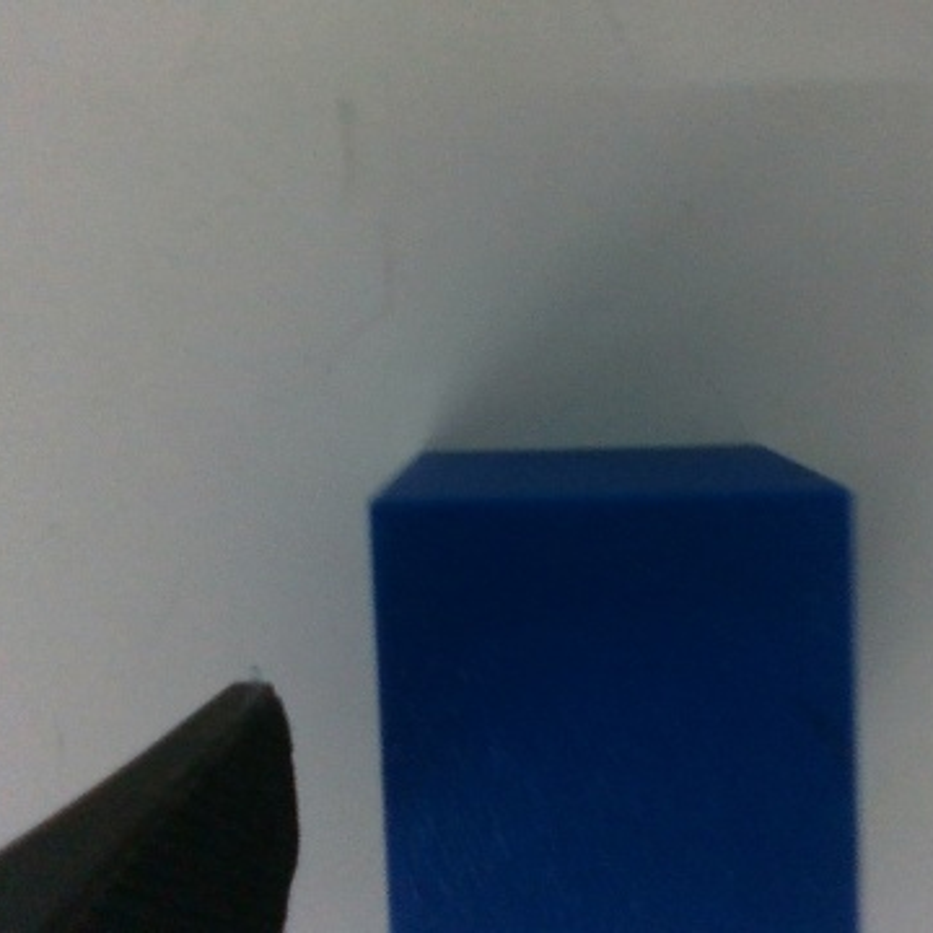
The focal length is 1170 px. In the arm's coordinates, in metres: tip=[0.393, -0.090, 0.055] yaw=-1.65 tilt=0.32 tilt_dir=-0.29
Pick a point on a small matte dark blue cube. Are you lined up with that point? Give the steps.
Small matte dark blue cube: at (615, 688)
Spot straight below the gripper: (643, 788)
Error right in the picture: about -0.004 m
Error up in the picture: about 0.012 m
Picture right, in the arm's axes = (cos(yaw), sin(yaw)) = (cos(-1.65), sin(-1.65)) = (-0.079, -0.997)
Picture up, in the arm's axes = (-sin(yaw), cos(yaw)) = (0.997, -0.079)
Move = error right * picture right + error up * picture up = -0.004 * (-0.079, -0.997) + 0.012 * (0.997, -0.079) = (0.012, 0.003) m
Target = tip + move = (0.393, -0.090) + (0.012, 0.003) = (0.405, -0.087) m
Length of the move = sqrt(0.012^2 + 0.003^2) = 0.012 m
Lined up (within 0.02 m)? 0.012 < 0.02, so yes
